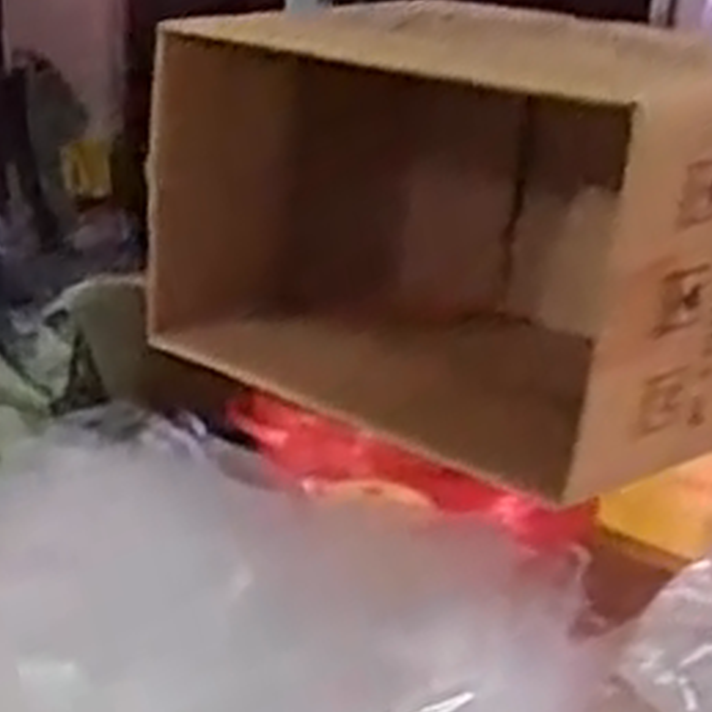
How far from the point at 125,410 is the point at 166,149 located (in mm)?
182

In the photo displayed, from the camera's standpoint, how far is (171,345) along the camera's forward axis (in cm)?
112.0

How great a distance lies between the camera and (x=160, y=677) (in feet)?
3.30

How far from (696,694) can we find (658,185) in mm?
295

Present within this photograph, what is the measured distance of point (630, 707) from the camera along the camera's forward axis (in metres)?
0.92

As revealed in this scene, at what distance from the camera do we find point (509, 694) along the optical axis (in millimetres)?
816

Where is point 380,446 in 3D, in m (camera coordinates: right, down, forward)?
(0.016, 0.060, 1.041)

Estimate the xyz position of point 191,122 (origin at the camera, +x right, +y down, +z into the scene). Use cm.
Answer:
(-11.3, -15.7, 108.4)

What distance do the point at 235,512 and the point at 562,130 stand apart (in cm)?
36.0

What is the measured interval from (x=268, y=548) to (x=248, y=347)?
0.464 ft

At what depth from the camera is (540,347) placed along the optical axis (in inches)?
35.97

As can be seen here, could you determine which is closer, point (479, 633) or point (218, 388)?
point (479, 633)

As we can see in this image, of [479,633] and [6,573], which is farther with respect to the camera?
[6,573]

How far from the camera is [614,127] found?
0.83m

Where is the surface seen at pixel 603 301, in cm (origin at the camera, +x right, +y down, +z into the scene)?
(13.1, -2.8, 86.6)

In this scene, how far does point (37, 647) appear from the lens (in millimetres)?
1007

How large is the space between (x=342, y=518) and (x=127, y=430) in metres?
0.16

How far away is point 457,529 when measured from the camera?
1.01 m

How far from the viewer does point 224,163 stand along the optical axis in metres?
1.08

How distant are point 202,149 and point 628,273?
0.35 meters
